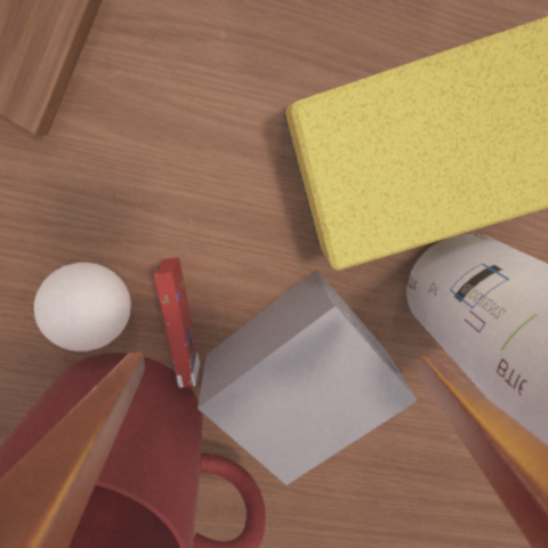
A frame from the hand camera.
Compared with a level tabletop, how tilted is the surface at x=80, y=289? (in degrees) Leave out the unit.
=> 50
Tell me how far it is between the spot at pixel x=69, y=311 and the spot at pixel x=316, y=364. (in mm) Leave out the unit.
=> 104
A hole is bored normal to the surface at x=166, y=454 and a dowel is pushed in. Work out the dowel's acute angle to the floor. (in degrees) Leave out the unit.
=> 1
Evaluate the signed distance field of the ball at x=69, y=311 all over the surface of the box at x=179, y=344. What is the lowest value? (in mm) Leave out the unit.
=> 15
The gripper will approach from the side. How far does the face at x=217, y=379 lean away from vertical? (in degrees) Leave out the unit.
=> 0
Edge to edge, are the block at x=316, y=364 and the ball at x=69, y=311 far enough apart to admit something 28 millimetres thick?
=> yes
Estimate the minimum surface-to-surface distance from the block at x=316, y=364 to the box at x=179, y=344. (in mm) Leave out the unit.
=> 4
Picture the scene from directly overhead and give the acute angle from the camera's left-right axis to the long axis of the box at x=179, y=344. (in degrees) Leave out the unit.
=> 84
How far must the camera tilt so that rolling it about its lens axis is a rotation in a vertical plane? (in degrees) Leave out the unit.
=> 68
